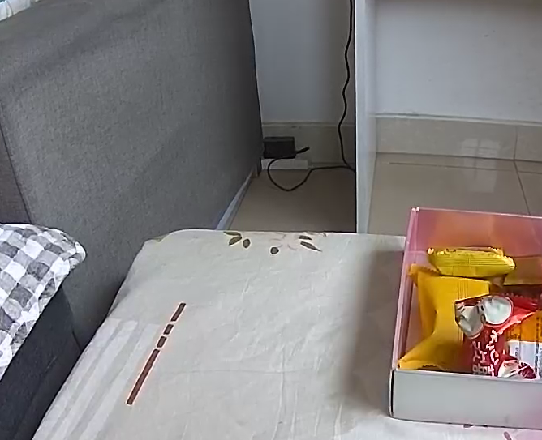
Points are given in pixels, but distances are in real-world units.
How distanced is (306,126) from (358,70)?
0.45m

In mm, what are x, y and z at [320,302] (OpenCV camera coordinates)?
(39, 66, 476)

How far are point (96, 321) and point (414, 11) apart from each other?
933 millimetres

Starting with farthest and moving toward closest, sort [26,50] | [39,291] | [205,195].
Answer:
1. [205,195]
2. [26,50]
3. [39,291]

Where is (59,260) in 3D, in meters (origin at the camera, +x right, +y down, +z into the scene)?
(-0.182, 0.029, 0.498)

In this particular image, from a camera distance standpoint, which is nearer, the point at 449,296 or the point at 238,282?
the point at 449,296

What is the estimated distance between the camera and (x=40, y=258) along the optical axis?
48.9 cm

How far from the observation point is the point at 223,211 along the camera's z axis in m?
1.10

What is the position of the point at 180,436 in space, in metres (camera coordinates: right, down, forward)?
(-0.062, 0.140, 0.378)

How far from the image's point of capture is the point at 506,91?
50.21 inches

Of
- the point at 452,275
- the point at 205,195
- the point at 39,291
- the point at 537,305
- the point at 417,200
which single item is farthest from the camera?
the point at 417,200

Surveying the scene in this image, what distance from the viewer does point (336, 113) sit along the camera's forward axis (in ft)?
4.38

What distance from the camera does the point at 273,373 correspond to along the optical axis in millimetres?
417

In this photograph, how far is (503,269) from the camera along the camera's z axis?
0.42 m

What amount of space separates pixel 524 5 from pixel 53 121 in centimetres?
101.4

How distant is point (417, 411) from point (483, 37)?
106.9 centimetres

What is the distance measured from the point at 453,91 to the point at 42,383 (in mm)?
1094

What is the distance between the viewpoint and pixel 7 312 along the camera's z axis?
0.45 m

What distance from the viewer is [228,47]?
41.68 inches

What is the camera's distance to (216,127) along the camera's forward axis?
1.03m

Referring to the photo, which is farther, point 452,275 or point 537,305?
point 452,275

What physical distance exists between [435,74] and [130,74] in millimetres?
802

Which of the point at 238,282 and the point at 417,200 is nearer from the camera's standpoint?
the point at 238,282
